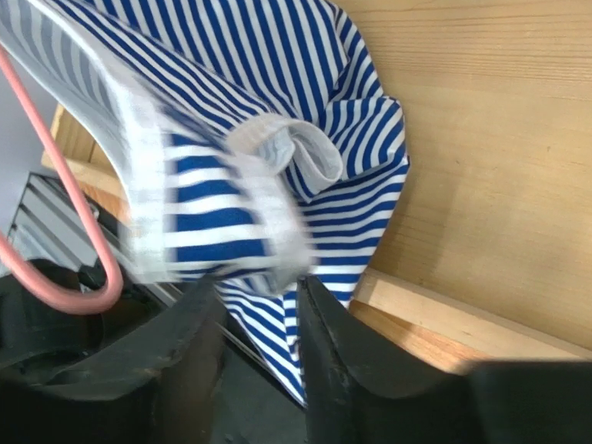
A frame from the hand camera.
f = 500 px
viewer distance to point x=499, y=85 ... 309 mm
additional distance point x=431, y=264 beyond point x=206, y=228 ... 163 mm
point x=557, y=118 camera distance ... 288 mm
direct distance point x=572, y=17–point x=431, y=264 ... 160 mm
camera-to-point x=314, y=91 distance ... 307 mm
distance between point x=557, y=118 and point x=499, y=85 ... 40 mm
